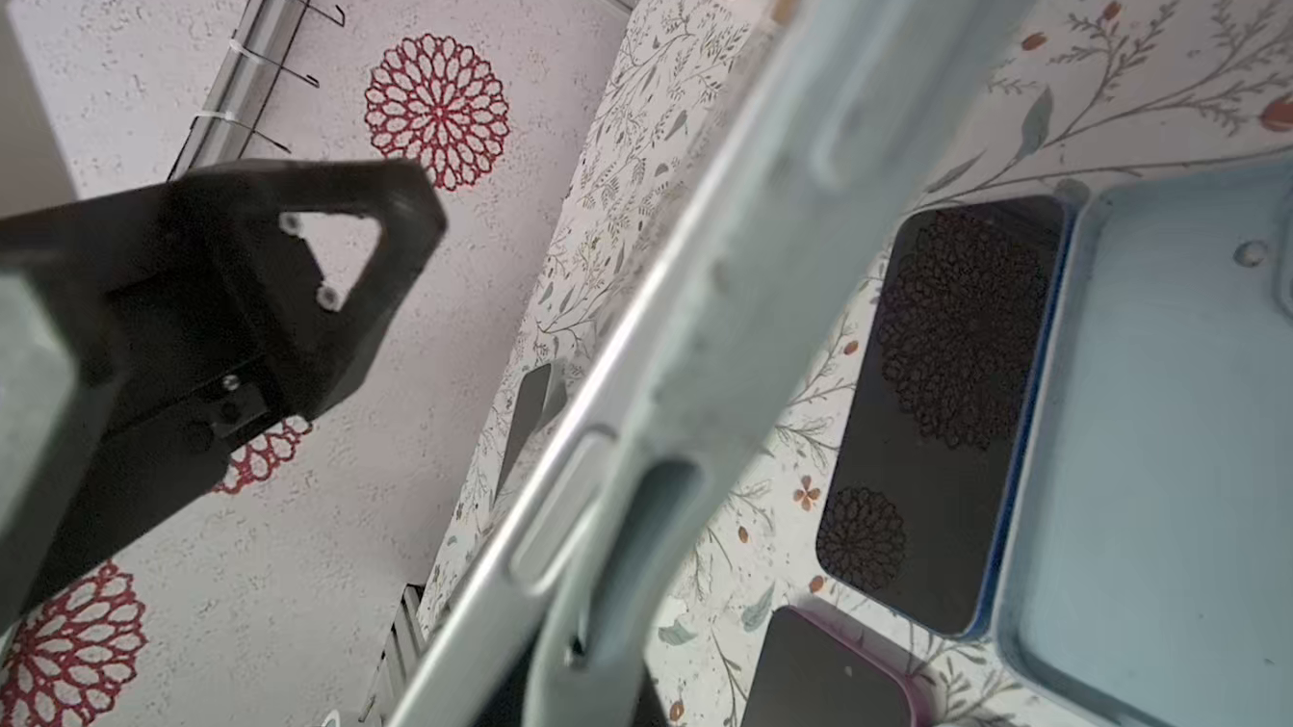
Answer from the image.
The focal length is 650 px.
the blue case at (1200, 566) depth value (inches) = 6.6
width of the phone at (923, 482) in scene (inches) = 2.6
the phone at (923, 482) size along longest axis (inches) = 5.8
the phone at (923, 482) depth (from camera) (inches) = 9.3
